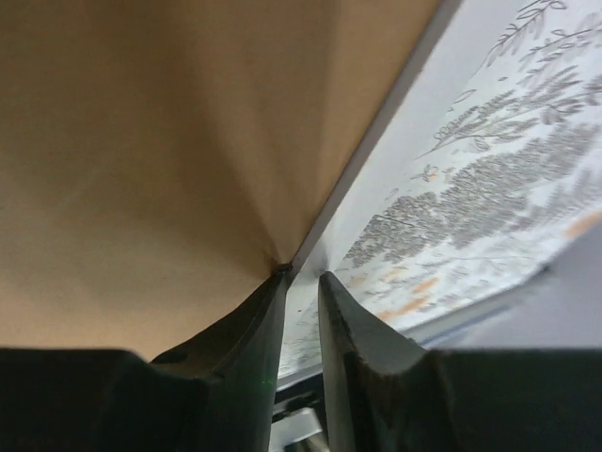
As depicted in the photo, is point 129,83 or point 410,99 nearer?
point 129,83

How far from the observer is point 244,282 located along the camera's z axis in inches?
5.86

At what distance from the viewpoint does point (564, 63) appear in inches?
6.01

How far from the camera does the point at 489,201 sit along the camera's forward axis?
0.232 meters

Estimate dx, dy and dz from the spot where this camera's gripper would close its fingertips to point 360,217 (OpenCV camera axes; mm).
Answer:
(22, -23, -9)

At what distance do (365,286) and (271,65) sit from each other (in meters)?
0.196

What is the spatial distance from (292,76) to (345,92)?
0.016m

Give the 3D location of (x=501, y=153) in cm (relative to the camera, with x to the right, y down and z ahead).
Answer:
(9.4, -3.4, 19.0)

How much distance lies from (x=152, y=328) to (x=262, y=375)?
57 mm

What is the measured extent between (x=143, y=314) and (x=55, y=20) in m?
0.097

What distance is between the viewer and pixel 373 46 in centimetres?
8.8

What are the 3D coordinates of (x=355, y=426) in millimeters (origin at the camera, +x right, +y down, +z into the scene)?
(8, 31, 63)

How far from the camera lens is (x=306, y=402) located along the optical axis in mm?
406

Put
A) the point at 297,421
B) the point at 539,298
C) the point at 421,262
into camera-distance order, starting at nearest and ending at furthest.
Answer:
the point at 421,262 → the point at 297,421 → the point at 539,298

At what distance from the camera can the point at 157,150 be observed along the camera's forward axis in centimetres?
8.7

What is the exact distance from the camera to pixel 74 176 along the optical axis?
0.277ft

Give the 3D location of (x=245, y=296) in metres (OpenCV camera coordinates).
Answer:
(-0.021, 0.027, 0.158)

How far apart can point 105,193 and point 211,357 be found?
4.5cm

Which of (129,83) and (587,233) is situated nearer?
(129,83)

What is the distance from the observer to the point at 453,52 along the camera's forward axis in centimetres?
9.6

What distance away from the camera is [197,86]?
0.079 meters

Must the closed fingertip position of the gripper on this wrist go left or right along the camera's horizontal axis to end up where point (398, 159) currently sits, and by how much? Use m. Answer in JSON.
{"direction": "right", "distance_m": 0.031}

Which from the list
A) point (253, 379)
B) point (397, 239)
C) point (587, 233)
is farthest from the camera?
point (587, 233)

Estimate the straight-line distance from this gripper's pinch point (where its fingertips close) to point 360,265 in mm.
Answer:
85

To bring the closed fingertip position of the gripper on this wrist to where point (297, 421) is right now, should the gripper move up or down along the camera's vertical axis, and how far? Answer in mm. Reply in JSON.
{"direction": "down", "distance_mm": 182}

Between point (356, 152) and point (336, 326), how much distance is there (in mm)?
49

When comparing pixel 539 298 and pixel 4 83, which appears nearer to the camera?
pixel 4 83
